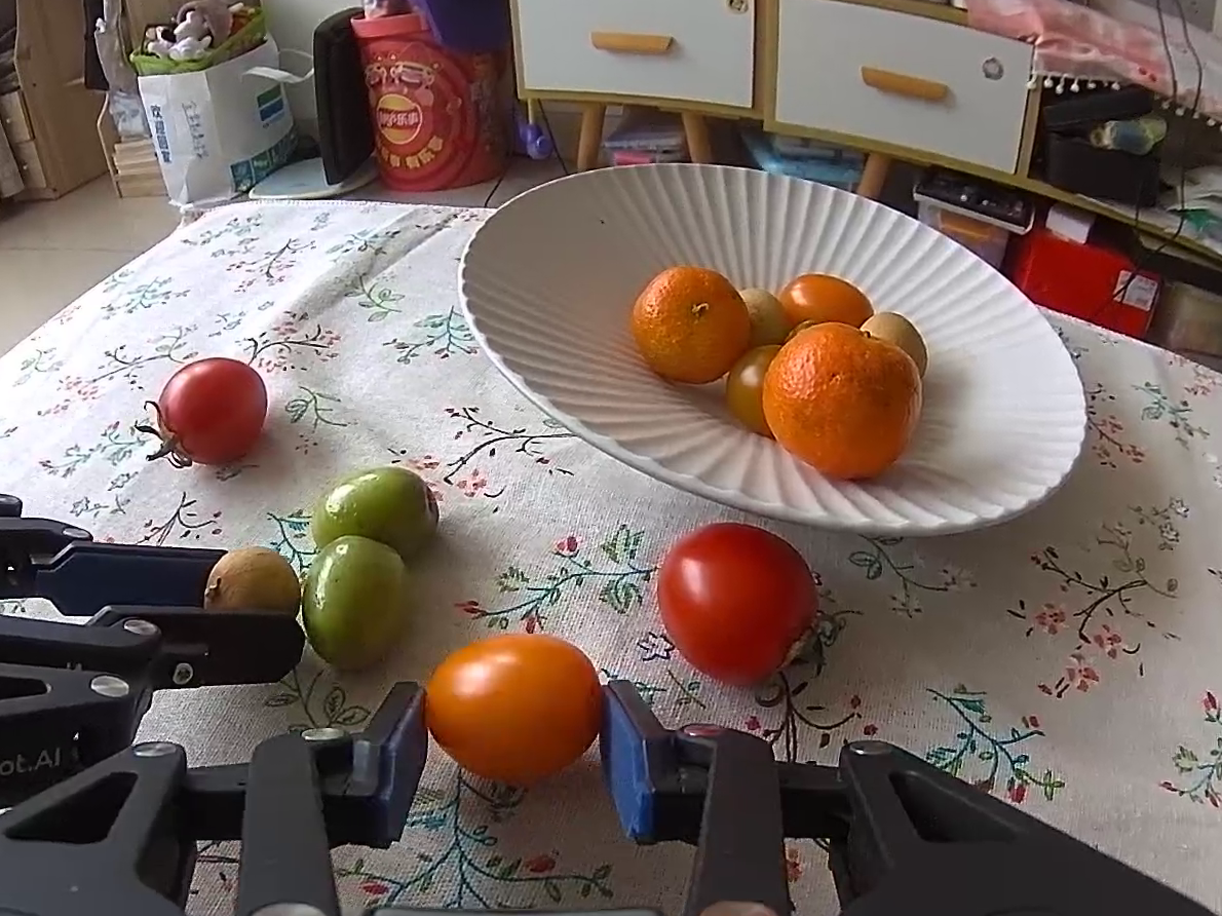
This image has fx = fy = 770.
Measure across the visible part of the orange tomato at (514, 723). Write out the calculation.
True size ≈ 2.8 cm
Endpoints: (514, 635), (514, 787)
Size in pixels = 787 − 635 = 152 px
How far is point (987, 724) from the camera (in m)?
0.156
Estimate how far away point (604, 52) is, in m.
0.956
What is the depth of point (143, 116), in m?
1.350
